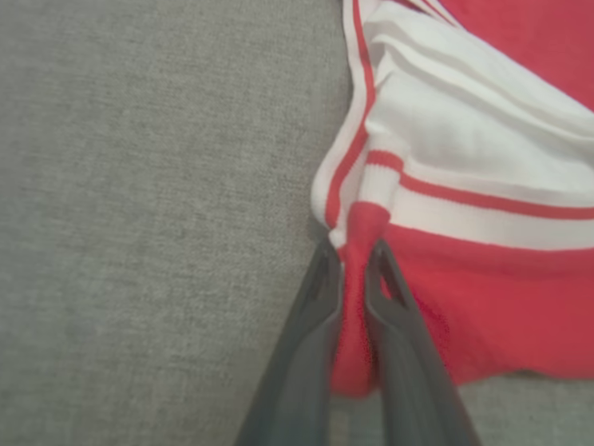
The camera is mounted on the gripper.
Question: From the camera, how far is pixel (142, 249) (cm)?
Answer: 10.5

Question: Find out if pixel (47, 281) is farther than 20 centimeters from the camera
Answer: no

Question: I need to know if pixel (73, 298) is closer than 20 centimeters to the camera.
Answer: yes

